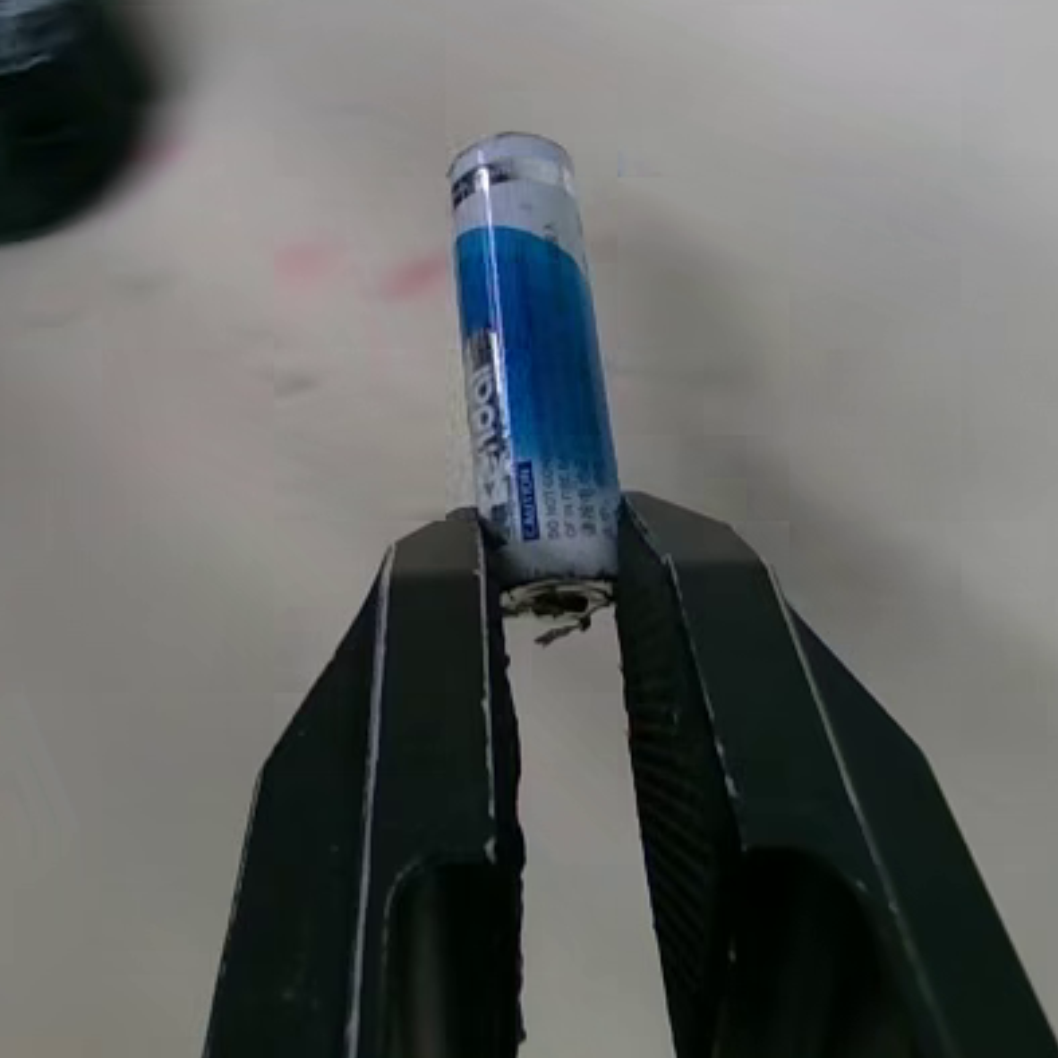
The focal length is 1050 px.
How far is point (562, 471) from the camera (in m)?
0.10
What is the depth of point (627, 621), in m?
0.09
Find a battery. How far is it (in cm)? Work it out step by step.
Pixel: (530, 393)
Edge pixels: (462, 366), (598, 351)
Span in the image = sqrt((598 - 462)^2 + (366 - 351)^2) = 137 px
Actual span: about 1.4 cm
Distance from the camera = focal length * actual span / span in the image = 1050 * 1.4 / 137 = 10.7 cm
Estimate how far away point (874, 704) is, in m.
0.07
